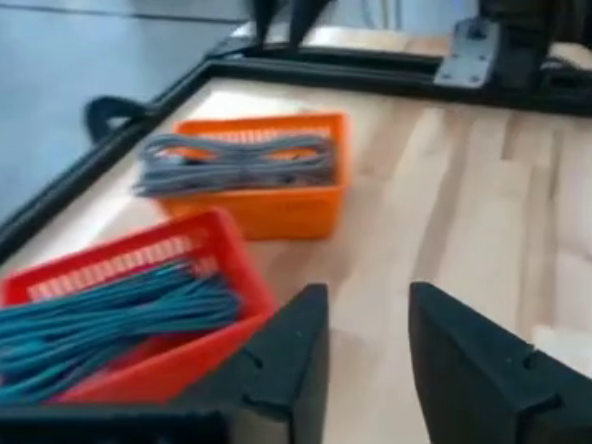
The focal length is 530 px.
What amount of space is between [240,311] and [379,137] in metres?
0.269

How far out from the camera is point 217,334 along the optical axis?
12.05 inches

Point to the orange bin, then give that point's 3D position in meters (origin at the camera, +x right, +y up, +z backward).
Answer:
(267, 212), at (-0.022, 0.007, -0.412)

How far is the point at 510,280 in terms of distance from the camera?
38.5 cm

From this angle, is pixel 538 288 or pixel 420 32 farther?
pixel 420 32

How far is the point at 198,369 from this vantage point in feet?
1.021

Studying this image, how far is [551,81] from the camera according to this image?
0.569m

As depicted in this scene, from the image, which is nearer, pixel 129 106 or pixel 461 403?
pixel 461 403

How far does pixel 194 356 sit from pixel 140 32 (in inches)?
132.92

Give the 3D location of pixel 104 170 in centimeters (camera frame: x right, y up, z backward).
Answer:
(-18.9, 5.2, -53.5)

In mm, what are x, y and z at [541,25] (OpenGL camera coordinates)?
(238, 190, -497)

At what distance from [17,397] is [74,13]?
4.021 meters

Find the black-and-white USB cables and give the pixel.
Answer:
(237,161)

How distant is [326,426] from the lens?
1.045 feet

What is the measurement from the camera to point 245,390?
0.064 metres

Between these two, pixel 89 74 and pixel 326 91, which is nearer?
pixel 326 91

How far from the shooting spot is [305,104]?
0.614 m

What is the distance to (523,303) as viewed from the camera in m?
0.368

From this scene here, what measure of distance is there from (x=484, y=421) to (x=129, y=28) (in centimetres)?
369.7
